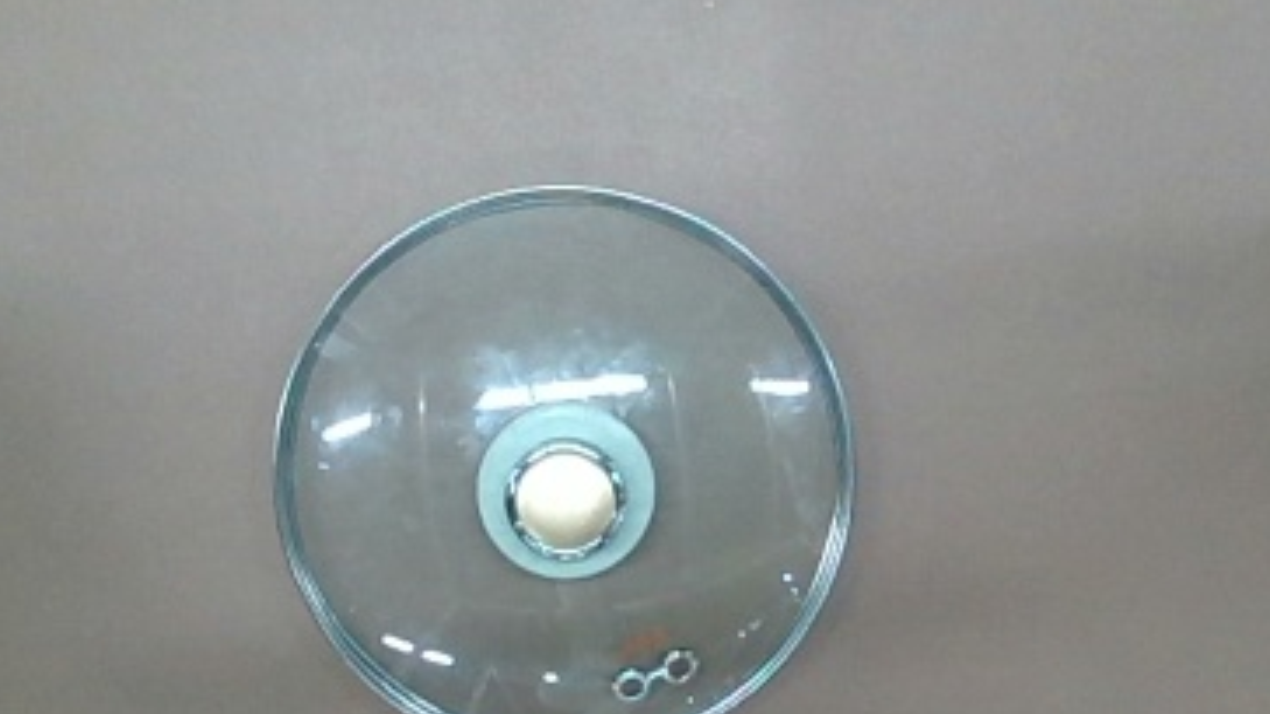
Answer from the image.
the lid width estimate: 23.7 cm.
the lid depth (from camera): 50.3 cm.
